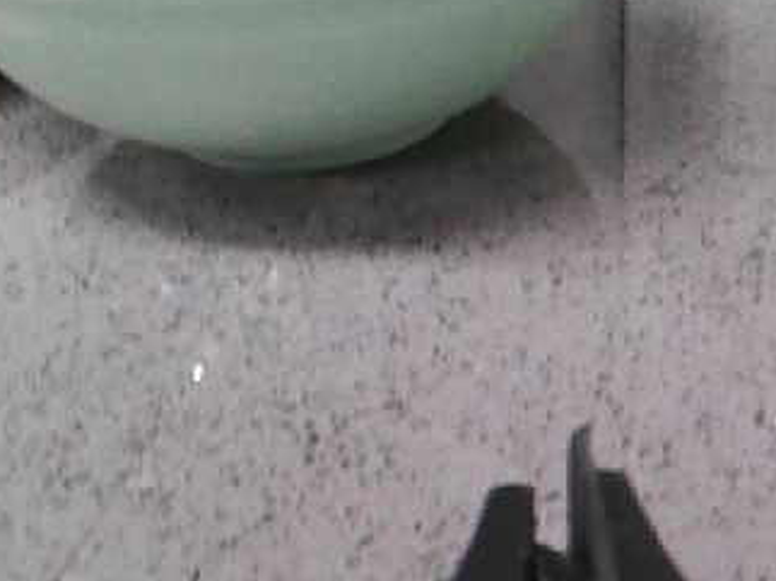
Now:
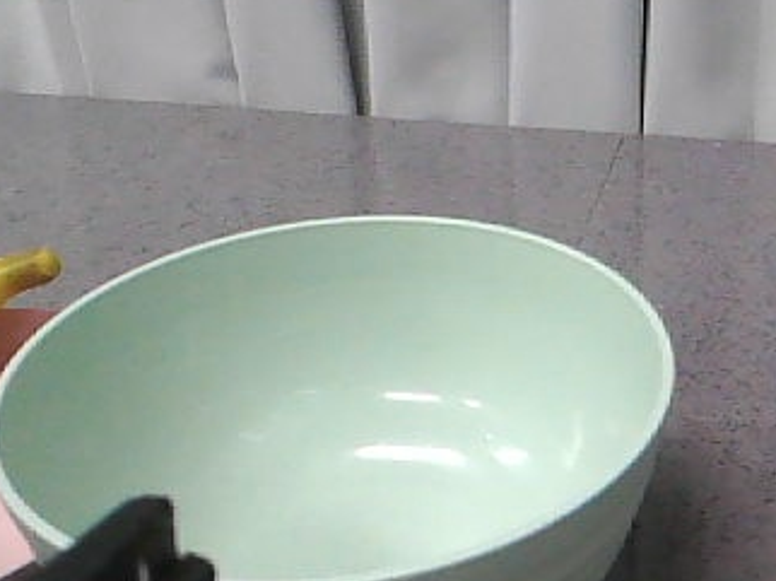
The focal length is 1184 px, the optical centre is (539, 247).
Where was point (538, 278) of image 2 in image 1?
out of view
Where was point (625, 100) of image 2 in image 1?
out of view
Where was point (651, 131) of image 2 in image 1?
out of view
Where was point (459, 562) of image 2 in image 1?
out of view
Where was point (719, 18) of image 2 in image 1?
out of view
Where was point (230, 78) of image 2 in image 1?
out of view
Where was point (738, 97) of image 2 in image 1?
out of view
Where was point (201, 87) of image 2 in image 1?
out of view
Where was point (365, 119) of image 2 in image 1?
out of view
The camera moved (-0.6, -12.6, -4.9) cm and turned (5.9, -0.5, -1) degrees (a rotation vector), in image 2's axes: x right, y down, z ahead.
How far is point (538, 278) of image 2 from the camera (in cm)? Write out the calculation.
Match in image 1: out of view, so can't triangulate
Depth by eye ≈ 42.1 cm
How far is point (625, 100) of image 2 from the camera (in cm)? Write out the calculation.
Match in image 1: out of view, so can't triangulate
Depth by eye ≈ 78.1 cm
